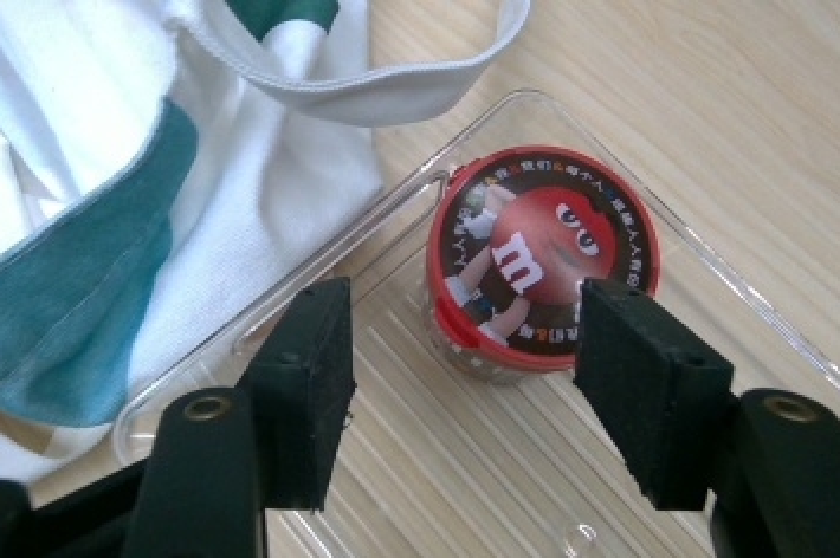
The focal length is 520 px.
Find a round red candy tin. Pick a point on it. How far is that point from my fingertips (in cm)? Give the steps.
Where the fingertips would meet: at (463, 313), depth ≈ 11.2 cm
Round red candy tin: at (540, 228), depth ≈ 14.1 cm
Ahead = object depth − fingertip depth = 14.1 − 11.2 = 2.9 cm
Right of the fingertips ≈ 2.4 cm
Down from the fingertips ≈ -2.2 cm
Straight-line distance = √(ahead² + right² + down²) = √(2.9² + 2.4² + (-2.2)²) = 4.4 cm
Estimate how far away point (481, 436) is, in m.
0.20
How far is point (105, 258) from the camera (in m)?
0.13
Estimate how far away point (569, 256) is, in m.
0.14
